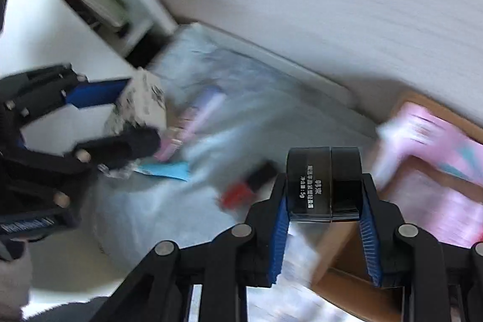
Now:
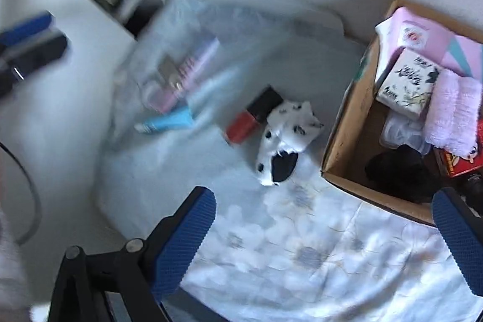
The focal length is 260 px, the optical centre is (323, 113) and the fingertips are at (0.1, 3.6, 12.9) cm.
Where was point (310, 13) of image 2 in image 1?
[319, 82]
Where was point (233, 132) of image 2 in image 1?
[226, 197]
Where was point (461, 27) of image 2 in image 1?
[476, 130]
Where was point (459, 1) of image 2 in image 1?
[478, 103]
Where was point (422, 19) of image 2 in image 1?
[435, 118]
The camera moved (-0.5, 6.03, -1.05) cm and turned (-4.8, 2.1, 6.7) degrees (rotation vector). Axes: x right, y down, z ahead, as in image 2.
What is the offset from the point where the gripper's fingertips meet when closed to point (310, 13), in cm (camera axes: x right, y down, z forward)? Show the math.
Same point in image 1: (319, 82)
Lens distortion: too large to triangulate
Depth by eye ≈ 28.3 cm
Right of the camera ≈ -1.4 cm
Down from the camera ≈ -11.5 cm
Offset = (right, down, depth) − fingertips = (-1.4, -11.5, 28.3) − (0.1, 3.6, 12.9) = (-1.5, -15.1, 15.4) cm
Would the fingertips close on that exact spot? no
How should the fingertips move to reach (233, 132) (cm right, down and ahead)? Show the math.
Same point in image 1: (226, 197)
Lens distortion: too large to triangulate
Depth by eye ≈ 26.3 cm
Right of the camera ≈ -9.6 cm
Down from the camera ≈ 2.0 cm
Offset = (right, down, depth) − fingertips = (-9.6, 2.0, 26.3) − (0.1, 3.6, 12.9) = (-9.7, -1.6, 13.4) cm
Would the fingertips close on that exact spot? no
